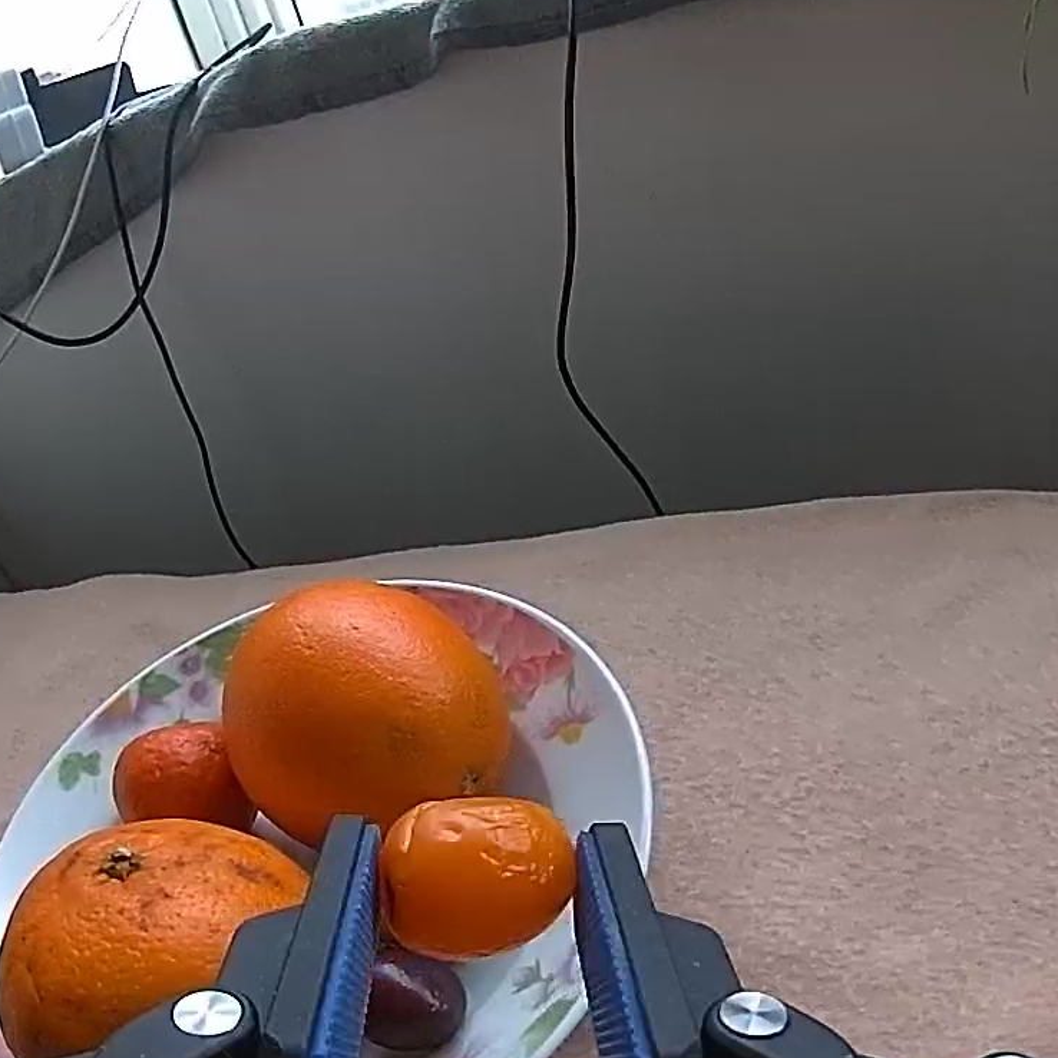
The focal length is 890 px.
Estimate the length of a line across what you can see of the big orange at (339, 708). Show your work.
Real size ≈ 6.5 cm
Edge pixels: (225, 735), (496, 672)
Size in pixels = √((496 - 225)² + (735 - 672)²) = 278 px
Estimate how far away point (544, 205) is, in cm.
36.4
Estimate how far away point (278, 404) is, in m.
0.464
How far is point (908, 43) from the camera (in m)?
0.276
